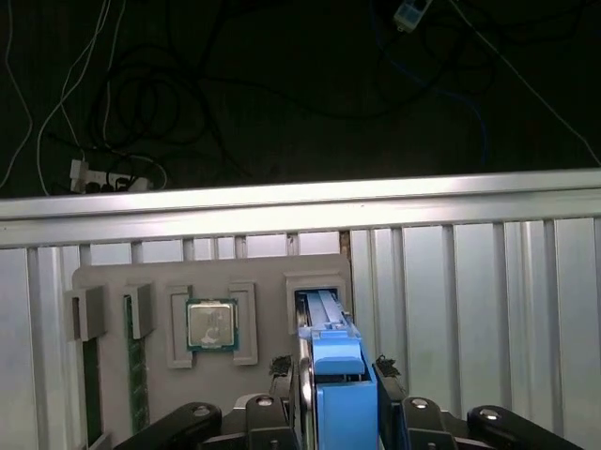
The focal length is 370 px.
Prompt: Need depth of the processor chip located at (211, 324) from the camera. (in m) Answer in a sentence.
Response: The distance between the lens and the processor chip located at (211, 324) is 0.258 m.

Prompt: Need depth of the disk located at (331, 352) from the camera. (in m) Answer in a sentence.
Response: The distance between the lens and the disk located at (331, 352) is 0.129 m.

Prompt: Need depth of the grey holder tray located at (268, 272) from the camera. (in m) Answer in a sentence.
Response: The distance between the lens and the grey holder tray located at (268, 272) is 0.272 m.

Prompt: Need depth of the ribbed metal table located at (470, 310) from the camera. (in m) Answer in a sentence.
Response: The distance between the lens and the ribbed metal table located at (470, 310) is 0.281 m.

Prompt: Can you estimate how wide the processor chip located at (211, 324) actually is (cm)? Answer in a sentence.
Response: To grasp the processor chip located at (211, 324), the gripper must open about 3.5 cm.

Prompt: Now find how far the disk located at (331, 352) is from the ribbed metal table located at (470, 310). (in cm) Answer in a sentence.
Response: The ribbed metal table located at (470, 310) and the disk located at (331, 352) sit about 19.3 cm from each other.

